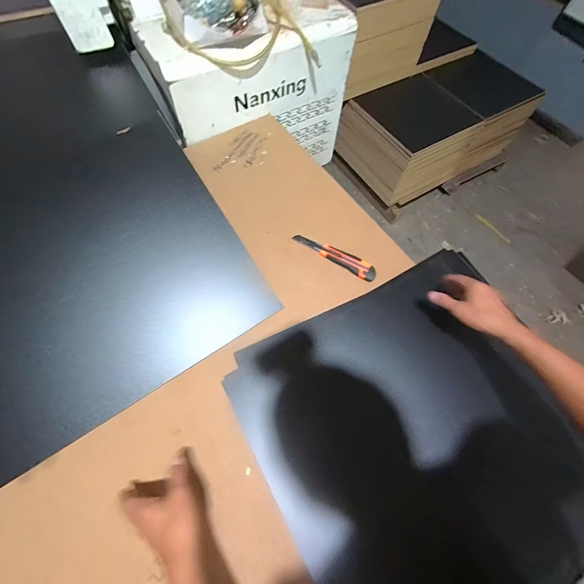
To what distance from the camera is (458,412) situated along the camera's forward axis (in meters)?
0.523

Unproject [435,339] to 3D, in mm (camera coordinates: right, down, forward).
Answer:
(293, 98, 576)

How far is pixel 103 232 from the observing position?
0.602 metres

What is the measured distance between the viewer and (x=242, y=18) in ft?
2.375

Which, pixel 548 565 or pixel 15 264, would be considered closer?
pixel 548 565

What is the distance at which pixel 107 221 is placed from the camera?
0.605 meters

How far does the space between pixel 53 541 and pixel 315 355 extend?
529mm

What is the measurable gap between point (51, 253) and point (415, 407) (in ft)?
2.555

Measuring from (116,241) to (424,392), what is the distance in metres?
0.704

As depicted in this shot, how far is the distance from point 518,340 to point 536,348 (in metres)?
0.022

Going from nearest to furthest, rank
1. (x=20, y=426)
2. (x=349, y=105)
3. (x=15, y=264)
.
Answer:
(x=20, y=426), (x=15, y=264), (x=349, y=105)

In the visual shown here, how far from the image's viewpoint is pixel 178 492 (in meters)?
0.398

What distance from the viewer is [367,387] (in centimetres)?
54.4

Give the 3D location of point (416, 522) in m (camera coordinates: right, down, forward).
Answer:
(0.205, 0.380, 0.463)

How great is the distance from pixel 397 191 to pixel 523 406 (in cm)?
138.1

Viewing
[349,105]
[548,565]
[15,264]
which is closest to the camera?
[548,565]

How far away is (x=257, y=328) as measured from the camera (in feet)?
1.993

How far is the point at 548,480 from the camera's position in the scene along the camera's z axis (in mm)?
461

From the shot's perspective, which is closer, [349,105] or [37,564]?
[37,564]

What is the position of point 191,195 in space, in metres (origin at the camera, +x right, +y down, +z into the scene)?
(-0.223, -0.216, 0.627)

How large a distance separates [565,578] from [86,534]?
0.741 meters

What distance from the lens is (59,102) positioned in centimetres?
73.6
